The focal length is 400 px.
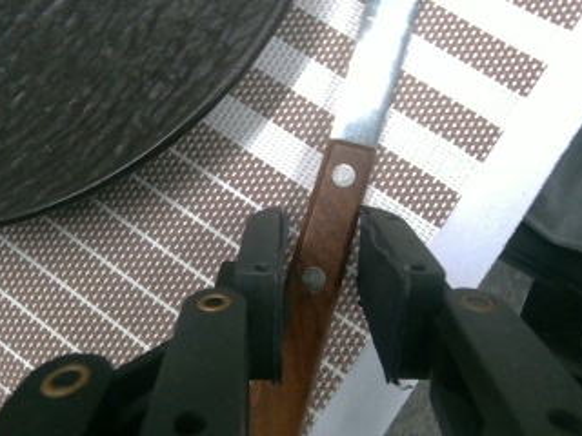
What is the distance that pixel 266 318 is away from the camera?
7.0 centimetres

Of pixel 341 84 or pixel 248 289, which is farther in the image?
pixel 341 84

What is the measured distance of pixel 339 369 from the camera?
4.39 inches

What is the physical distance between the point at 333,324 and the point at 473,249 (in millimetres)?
45

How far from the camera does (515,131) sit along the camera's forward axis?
114mm

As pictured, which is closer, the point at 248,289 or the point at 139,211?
the point at 248,289

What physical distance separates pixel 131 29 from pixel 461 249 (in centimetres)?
11.0

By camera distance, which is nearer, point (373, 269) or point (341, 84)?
point (373, 269)

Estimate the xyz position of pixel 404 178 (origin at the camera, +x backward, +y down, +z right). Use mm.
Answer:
(-114, -11, 32)

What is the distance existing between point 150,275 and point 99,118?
0.148ft

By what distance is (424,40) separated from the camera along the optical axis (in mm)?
116

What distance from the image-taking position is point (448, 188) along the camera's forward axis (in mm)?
113

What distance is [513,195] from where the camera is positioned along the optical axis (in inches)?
4.45

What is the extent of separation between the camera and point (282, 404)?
0.094 meters

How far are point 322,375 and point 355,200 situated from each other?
0.169 ft

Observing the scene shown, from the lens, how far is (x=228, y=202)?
0.115 metres

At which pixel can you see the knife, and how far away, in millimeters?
[335,218], 95 millimeters

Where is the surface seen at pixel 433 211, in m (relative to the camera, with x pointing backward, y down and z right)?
(-0.113, -0.002, 0.040)
